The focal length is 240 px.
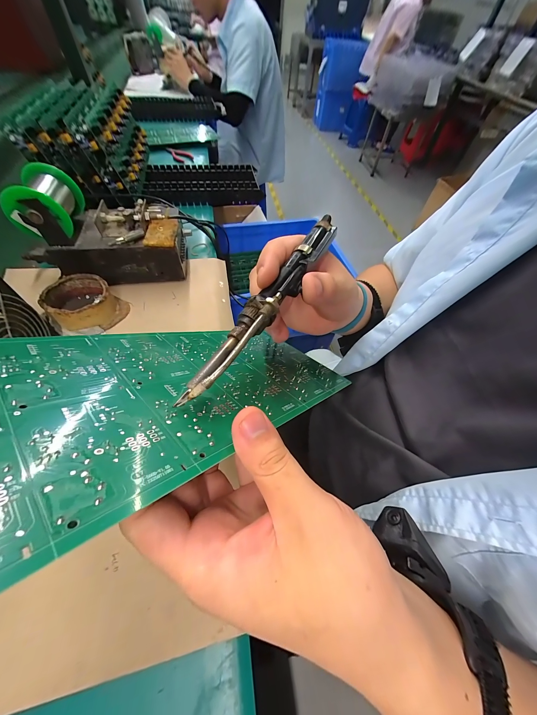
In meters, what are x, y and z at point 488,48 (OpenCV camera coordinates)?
(1.391, -1.954, 1.547)

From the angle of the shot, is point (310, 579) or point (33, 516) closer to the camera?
point (33, 516)

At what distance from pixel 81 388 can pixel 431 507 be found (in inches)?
10.17

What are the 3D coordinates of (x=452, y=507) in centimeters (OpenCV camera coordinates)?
(13.5, 11.1, 18.0)

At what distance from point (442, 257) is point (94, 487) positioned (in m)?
0.329

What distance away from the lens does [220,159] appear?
1.361 metres

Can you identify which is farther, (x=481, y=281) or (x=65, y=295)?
(x=65, y=295)

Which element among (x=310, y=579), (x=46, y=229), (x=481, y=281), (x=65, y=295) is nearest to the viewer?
(x=310, y=579)

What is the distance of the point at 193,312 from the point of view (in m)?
0.403

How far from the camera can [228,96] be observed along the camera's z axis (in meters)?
1.028

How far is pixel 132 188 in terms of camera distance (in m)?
0.484

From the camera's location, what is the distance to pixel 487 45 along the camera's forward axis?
5.091 ft

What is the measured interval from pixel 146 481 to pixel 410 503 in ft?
0.728

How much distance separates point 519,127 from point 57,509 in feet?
1.373

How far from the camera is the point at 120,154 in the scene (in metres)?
0.490

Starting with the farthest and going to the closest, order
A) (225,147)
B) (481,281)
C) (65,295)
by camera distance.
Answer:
(225,147)
(65,295)
(481,281)

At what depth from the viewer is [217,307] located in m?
0.414

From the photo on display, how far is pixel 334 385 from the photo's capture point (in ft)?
0.792

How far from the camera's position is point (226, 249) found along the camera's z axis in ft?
3.176

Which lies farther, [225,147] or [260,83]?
[225,147]

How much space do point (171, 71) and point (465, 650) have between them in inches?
78.53

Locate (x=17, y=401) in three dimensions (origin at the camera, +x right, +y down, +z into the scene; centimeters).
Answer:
(-11.1, 2.0, 10.8)

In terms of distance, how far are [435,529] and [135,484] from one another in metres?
0.215
